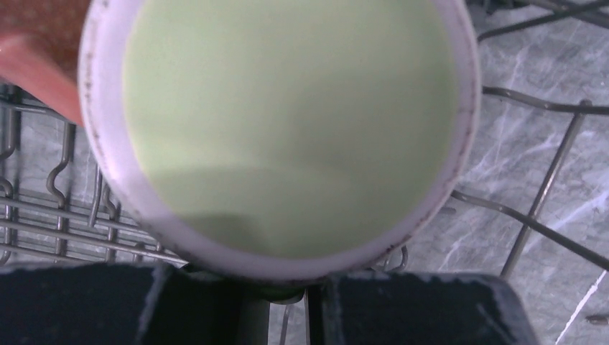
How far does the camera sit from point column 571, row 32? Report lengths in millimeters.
The camera is 169mm from point column 571, row 32.
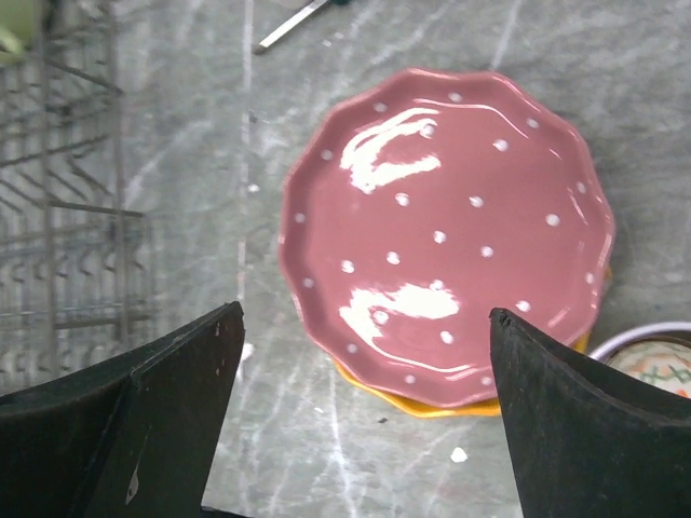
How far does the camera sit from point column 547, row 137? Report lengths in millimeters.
The camera is 244mm from point column 547, row 137.
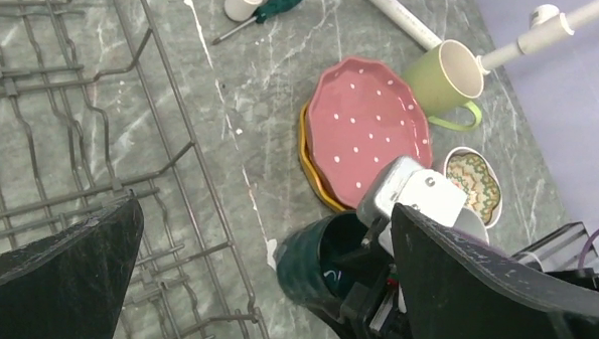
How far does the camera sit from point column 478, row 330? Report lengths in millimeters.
The camera is 86mm from point column 478, row 330.
